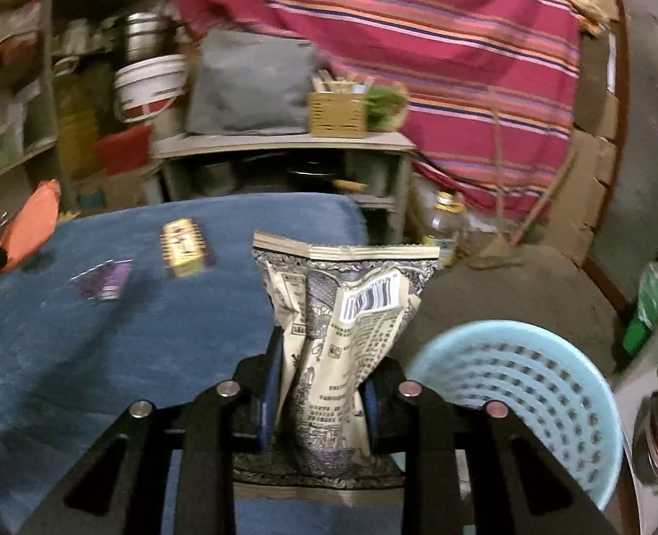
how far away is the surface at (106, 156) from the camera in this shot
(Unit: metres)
0.677 meters
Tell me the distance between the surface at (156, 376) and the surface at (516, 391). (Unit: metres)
0.397 meters
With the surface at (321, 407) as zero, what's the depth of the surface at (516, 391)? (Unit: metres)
0.198 meters
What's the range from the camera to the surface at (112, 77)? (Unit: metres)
0.732 meters
